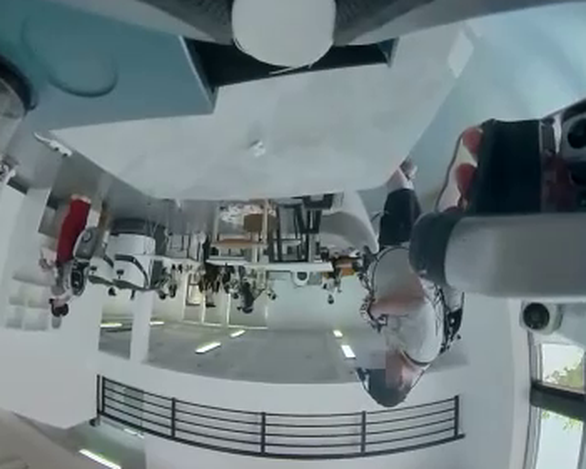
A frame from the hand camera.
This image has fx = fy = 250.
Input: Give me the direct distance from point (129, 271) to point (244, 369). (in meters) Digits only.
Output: 2.36
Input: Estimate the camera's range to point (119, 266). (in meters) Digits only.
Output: 3.28
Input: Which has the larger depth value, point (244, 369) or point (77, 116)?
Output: point (244, 369)
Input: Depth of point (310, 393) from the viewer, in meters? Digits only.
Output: 3.59
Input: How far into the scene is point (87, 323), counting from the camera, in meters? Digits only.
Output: 3.36
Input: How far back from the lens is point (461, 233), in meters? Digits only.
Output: 0.07
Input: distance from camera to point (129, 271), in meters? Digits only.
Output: 3.25
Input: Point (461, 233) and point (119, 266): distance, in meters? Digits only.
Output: 4.13
